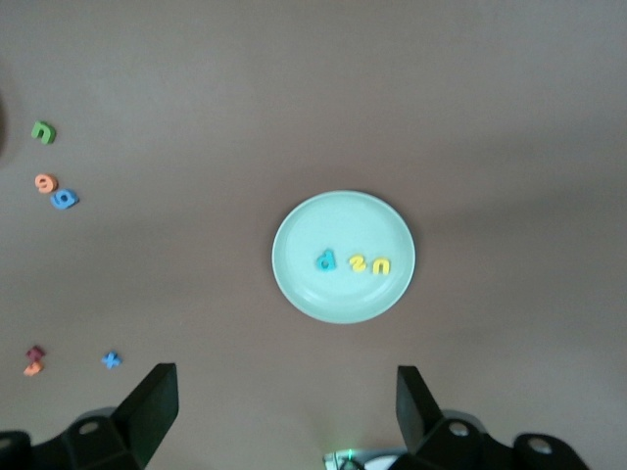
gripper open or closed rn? Open, fingers apart
The green plate @ (343, 220) — depth? The distance from the camera to the green plate @ (343, 220) is 20.9 inches.
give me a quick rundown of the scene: A round light teal plate sits on a plain grayish-brown surface with a blue letter and two yellow characters on it. More small colorful pieces, in green, orange, blue and dark red, are scattered off to the left. Two black gripper fingers show at the bottom edge.
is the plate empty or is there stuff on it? It has a few small letter-shaped pieces on it, with most of its surface bare.
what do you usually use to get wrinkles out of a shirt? An iron or a steamer
